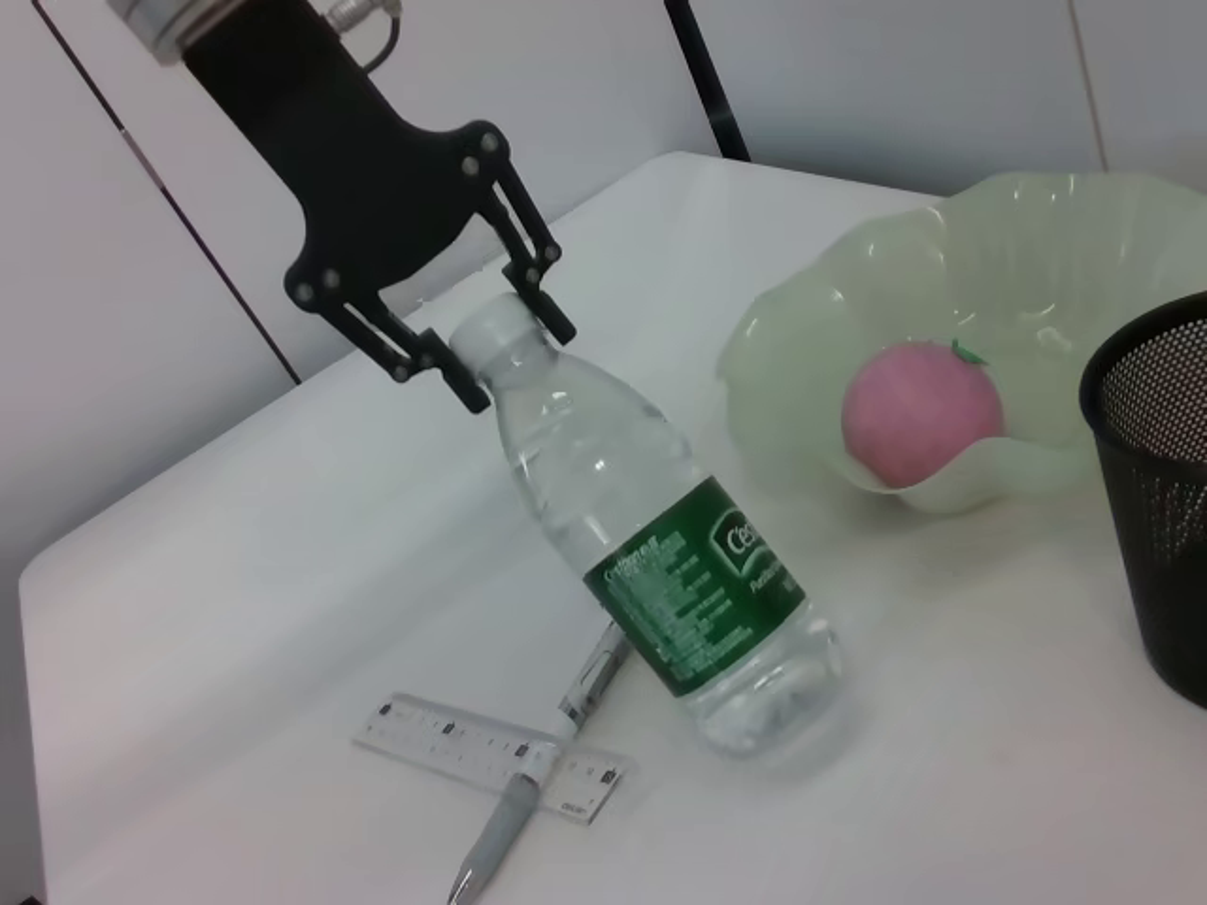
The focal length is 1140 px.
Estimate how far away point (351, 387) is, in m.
0.823
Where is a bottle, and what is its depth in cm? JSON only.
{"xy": [664, 572], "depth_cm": 36.3}
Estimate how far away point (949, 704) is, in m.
0.392
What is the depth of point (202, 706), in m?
0.579
